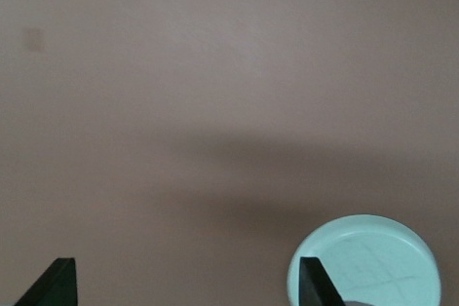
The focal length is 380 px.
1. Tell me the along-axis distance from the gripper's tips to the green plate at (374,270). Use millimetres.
254
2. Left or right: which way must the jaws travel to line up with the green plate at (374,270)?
right
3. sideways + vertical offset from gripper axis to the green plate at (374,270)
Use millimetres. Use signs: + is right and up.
[196, -129]
